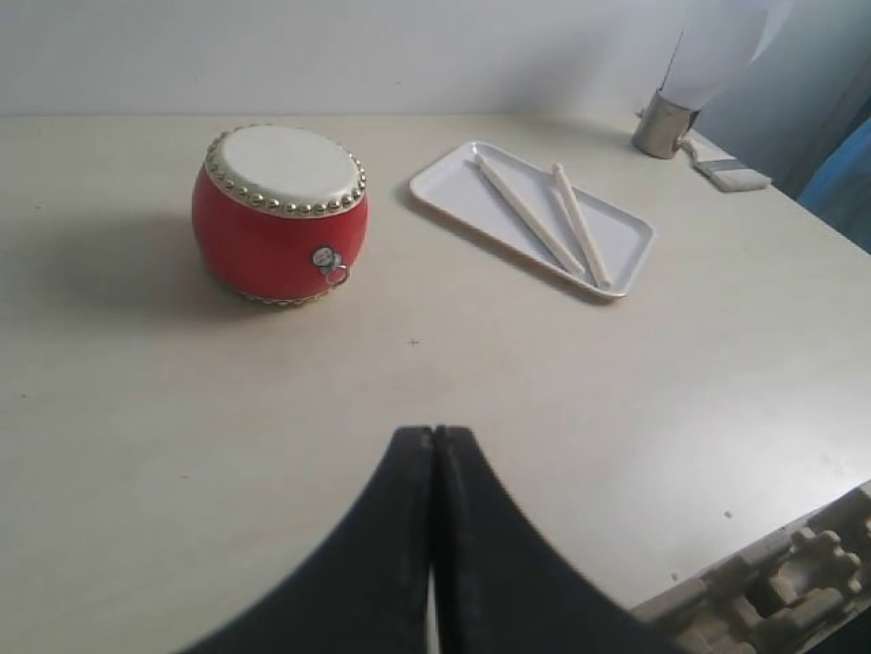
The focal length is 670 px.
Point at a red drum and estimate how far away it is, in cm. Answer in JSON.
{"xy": [282, 210], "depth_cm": 46.8}
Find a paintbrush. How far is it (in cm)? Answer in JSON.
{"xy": [721, 166], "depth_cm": 96.4}
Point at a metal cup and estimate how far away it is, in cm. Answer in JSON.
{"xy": [663, 123], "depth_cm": 91.7}
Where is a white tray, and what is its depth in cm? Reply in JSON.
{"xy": [448, 195], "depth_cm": 73.4}
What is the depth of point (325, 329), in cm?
52.8
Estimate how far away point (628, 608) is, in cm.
41.4
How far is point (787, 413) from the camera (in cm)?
59.3
